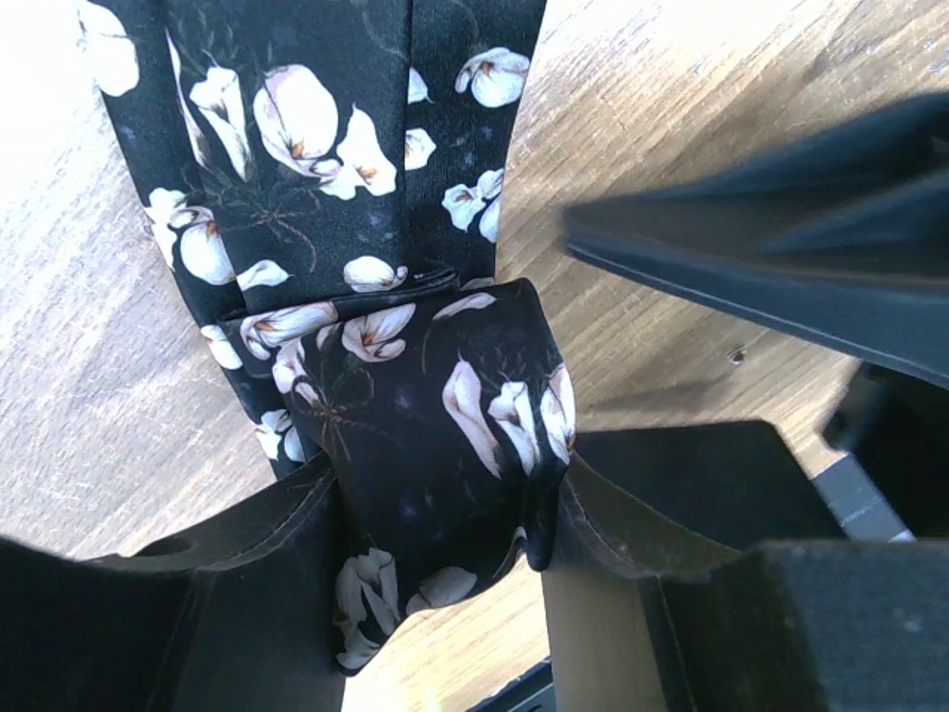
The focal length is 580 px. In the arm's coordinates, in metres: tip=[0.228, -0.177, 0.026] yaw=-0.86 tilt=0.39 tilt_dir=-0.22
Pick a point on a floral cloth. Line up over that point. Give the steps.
Floral cloth: at (315, 147)
Where the gripper would land: (440, 404)
Gap right in the image ≈ -0.022 m
Gap up in the image ≈ 0.076 m
Image right, in the arm's axes = (cos(yaw), sin(yaw)) = (cos(-0.86), sin(-0.86)) = (0.652, -0.758)
Image up, in the arm's axes = (-sin(yaw), cos(yaw)) = (0.758, 0.652)
Move = gap right · image right + gap up · image up = -0.022 · (0.652, -0.758) + 0.076 · (0.758, 0.652) = (0.043, 0.066) m
New position = tip + move = (0.228, -0.177) + (0.043, 0.066) = (0.271, -0.111) m
Distance to move = √(0.043² + 0.066²) = 0.079 m
Lined up already (within 0.02 m)? 0.079 ≥ 0.02, so no
